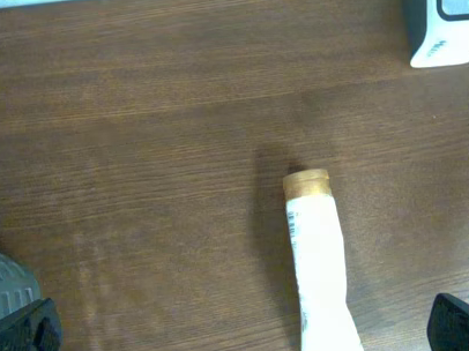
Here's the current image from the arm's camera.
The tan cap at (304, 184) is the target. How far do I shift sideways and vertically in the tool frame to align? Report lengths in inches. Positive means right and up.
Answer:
[+2.3, -3.8]
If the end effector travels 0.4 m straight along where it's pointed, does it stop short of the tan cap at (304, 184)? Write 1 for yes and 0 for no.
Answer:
0
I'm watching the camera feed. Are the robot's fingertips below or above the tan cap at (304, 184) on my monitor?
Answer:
below
